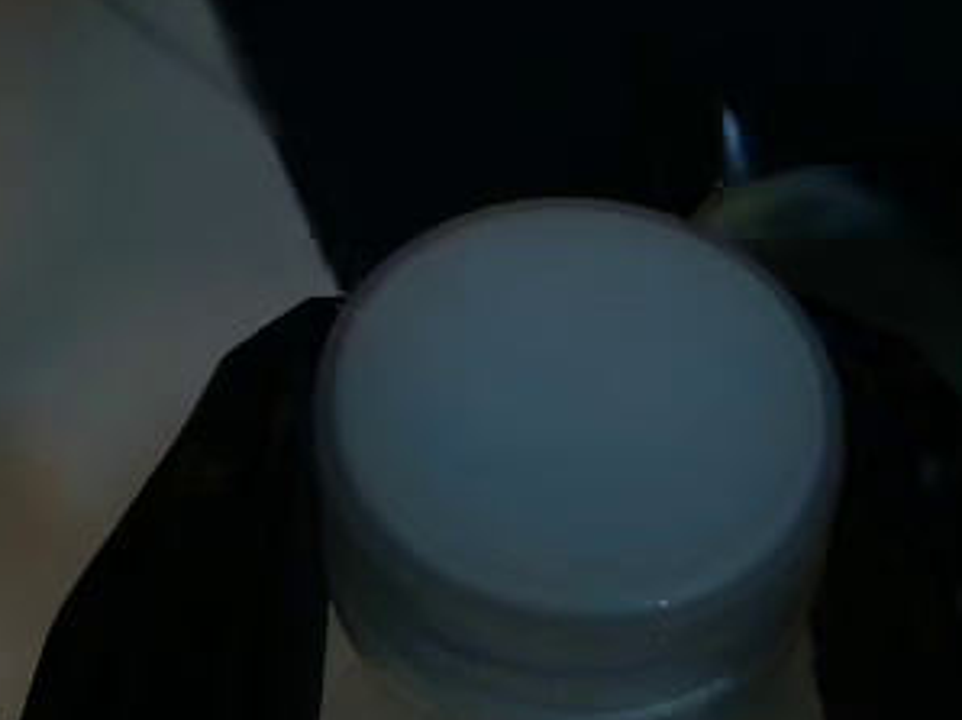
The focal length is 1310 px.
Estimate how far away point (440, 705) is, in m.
0.09
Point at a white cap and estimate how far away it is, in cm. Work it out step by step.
Location: (576, 443)
Opposite edges: (321, 468), (837, 468)
Size in pixels = 837 - 321 = 516 px
Actual size: about 3.3 cm
Depth = focal length * actual size / size in pixels = 1310 * 3.3 / 516 = 8.4 cm
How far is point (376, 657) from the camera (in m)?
0.09
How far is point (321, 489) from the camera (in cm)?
8.6
